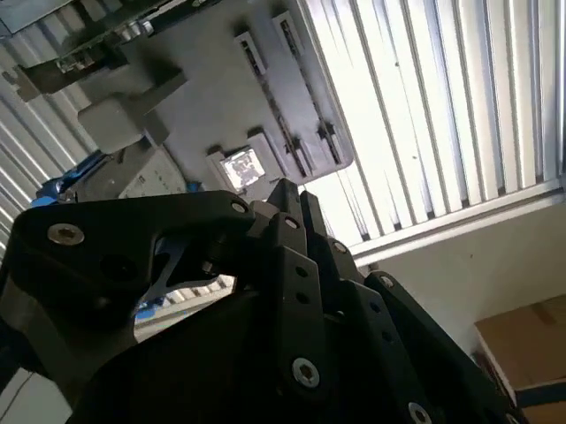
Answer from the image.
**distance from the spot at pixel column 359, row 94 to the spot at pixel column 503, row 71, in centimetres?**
Estimated: 13.5 centimetres.

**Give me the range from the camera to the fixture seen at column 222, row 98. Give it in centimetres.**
Its depth is about 33.0 centimetres.

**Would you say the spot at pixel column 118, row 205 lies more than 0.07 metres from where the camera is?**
Yes.

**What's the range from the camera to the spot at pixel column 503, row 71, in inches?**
Close to 12.7 inches.

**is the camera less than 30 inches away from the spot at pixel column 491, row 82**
Yes.

